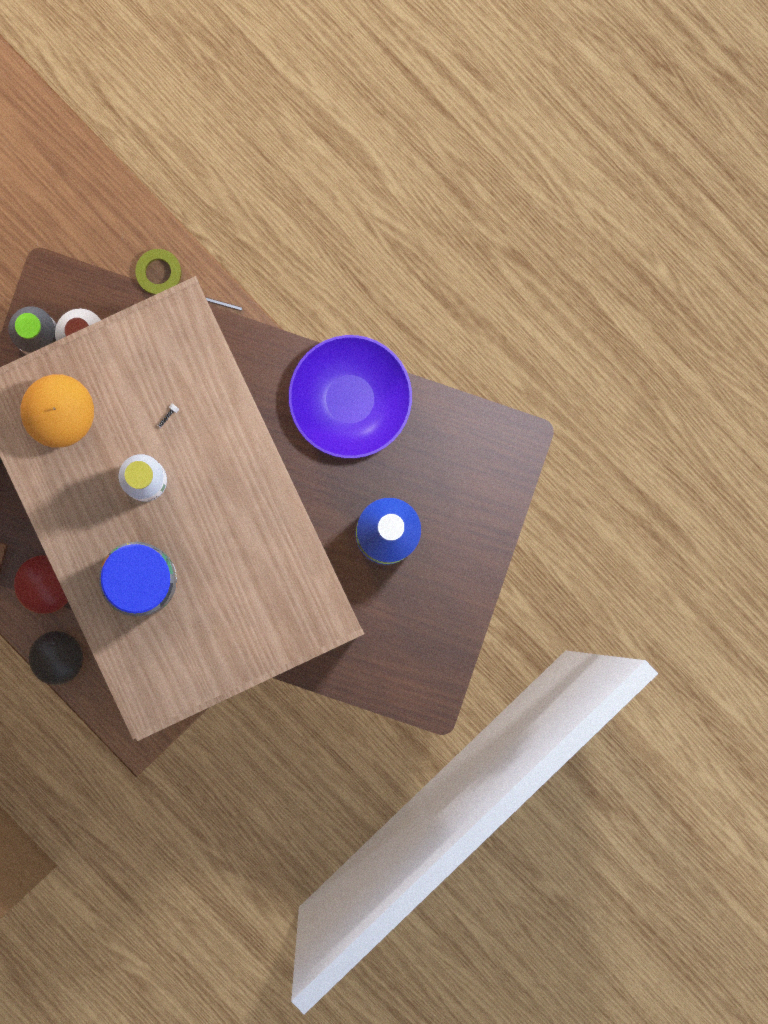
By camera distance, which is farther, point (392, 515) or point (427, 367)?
point (427, 367)

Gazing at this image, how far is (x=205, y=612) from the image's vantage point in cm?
371.9

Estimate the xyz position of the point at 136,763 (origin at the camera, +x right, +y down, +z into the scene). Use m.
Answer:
(-0.306, 0.311, 4.137)

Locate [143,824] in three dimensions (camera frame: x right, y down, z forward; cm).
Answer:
(-34.7, 45.1, 483.5)

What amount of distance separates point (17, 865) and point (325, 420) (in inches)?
31.05

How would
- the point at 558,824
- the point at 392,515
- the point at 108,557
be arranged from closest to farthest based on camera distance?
the point at 108,557 → the point at 392,515 → the point at 558,824

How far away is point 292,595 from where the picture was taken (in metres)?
3.722

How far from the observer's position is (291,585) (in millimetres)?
3722

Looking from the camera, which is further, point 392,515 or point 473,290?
point 473,290

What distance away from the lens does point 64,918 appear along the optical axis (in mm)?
4829

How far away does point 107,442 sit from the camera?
3724 mm

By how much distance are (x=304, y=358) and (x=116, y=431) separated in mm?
439

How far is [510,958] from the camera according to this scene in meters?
4.839

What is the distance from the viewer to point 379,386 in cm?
415.1

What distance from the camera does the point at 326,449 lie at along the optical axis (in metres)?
4.108

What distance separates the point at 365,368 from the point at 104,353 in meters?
0.512

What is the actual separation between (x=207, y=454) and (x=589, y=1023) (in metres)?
1.458
